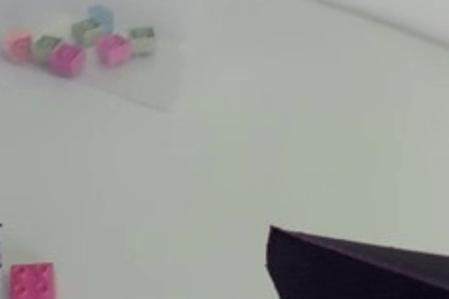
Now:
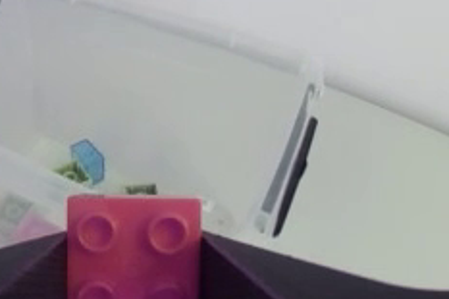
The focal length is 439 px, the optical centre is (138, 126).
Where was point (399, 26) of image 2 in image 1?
out of view
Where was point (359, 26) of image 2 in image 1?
out of view
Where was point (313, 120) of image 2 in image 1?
out of view
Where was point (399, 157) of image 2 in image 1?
[338, 27]
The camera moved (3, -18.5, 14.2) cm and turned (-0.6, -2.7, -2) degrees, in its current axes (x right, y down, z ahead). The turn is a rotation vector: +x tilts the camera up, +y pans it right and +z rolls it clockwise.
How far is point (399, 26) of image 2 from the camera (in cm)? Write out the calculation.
Match in image 1: out of view, so can't triangulate
Depth ≈ 46.9 cm
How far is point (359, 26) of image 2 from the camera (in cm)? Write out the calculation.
Match in image 1: out of view, so can't triangulate
Depth ≈ 50.0 cm
